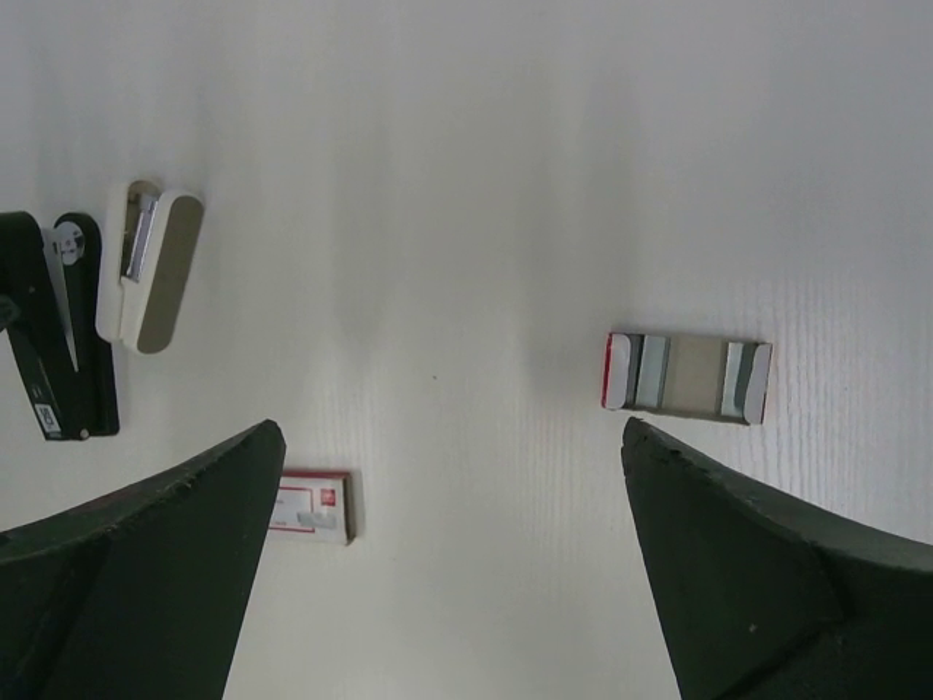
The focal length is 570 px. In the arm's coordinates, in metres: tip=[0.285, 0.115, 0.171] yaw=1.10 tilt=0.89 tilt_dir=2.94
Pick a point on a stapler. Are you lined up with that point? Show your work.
Stapler: pixel (153, 225)
Going straight down, the gripper lands at: (549, 386)
Offset right in the picture ~ -0.231 m
Offset up in the picture ~ 0.090 m
Picture right, in the arm's axes = (cos(yaw), sin(yaw)) = (cos(1.10), sin(1.10)) = (0.454, 0.891)
Picture up, in the arm's axes = (-sin(yaw), cos(yaw)) = (-0.891, 0.454)
Move = offset right * picture right + offset up * picture up = -0.231 * (0.454, 0.891) + 0.090 * (-0.891, 0.454) = (-0.185, -0.165) m
Target = tip + move = (0.285, 0.115) + (-0.185, -0.165) = (0.100, -0.050) m
Length of the move = sqrt((-0.185)**2 + (-0.165)**2) = 0.248 m
Lined up (within 0.02 m)? 0.248 >= 0.02, so no
